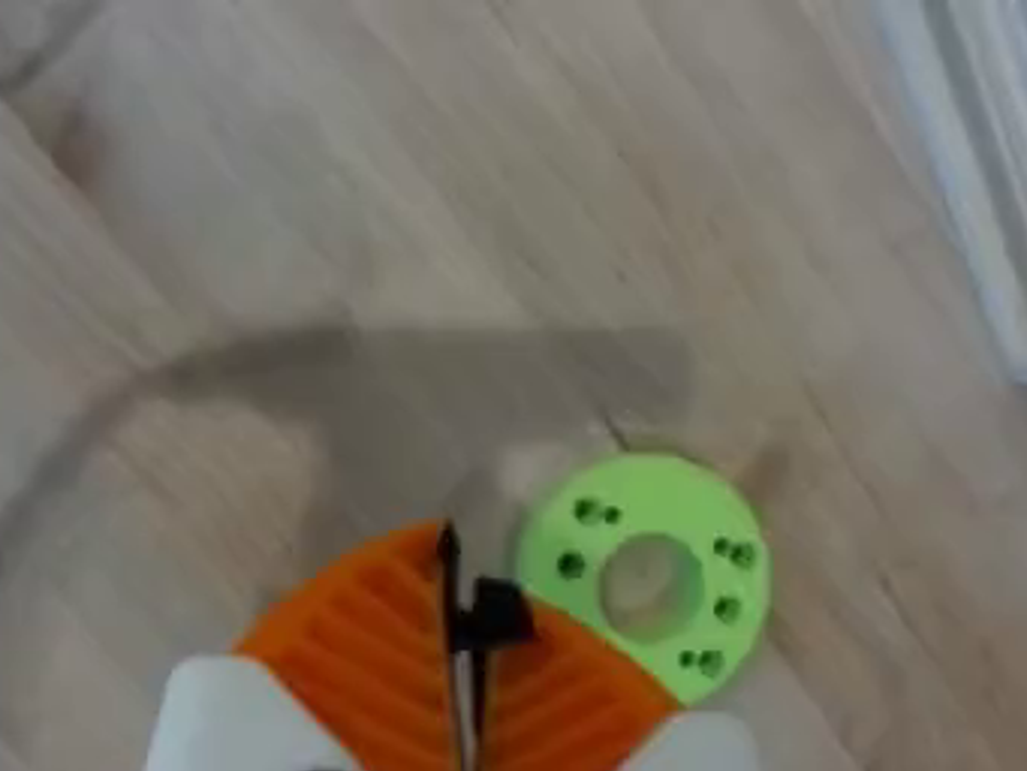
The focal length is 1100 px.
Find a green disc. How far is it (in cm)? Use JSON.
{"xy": [639, 543], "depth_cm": 38.4}
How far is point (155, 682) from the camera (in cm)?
36.9
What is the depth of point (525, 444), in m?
0.38
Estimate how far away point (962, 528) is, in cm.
40.7
